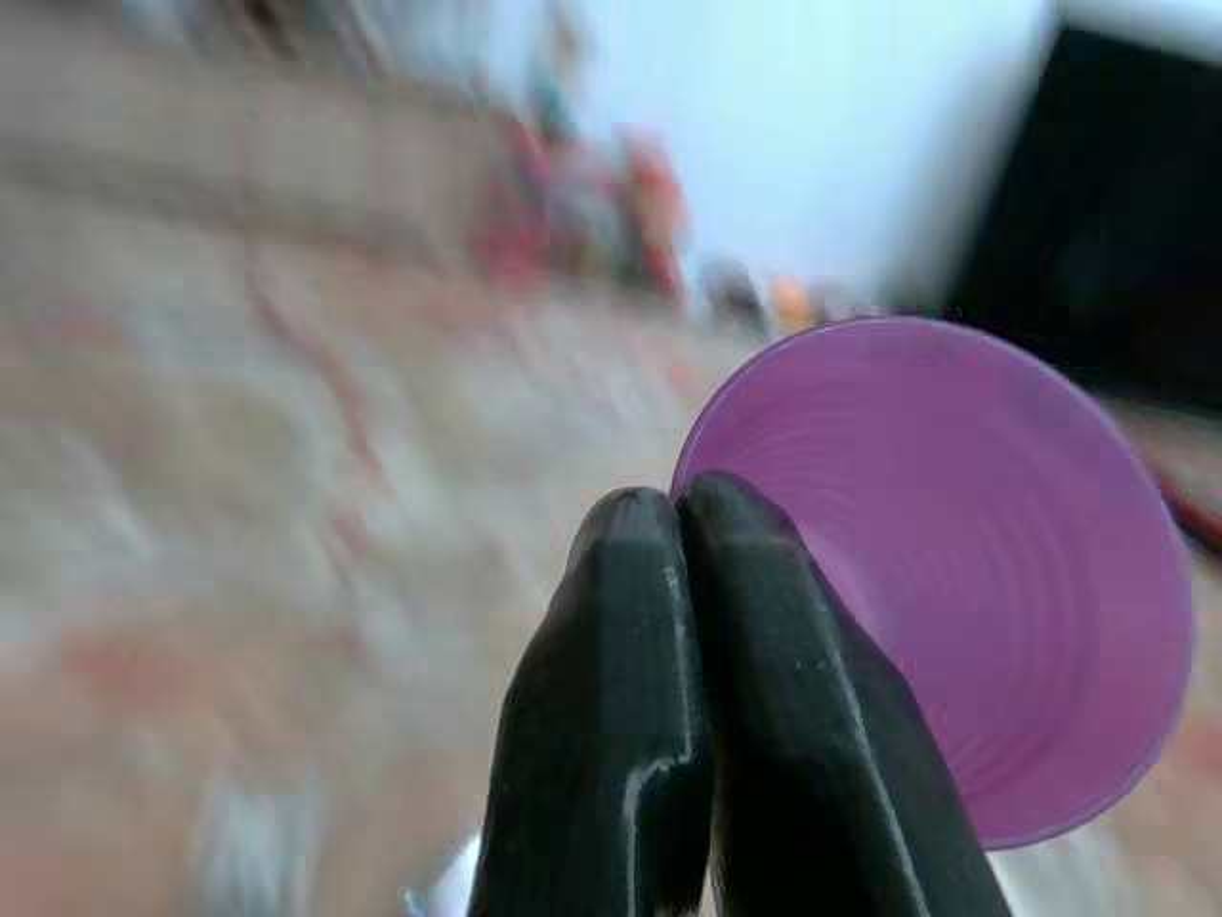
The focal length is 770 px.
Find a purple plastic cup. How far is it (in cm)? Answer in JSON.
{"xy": [982, 516], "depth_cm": 13.8}
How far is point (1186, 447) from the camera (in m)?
0.800
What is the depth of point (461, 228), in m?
0.816
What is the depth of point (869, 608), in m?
0.153
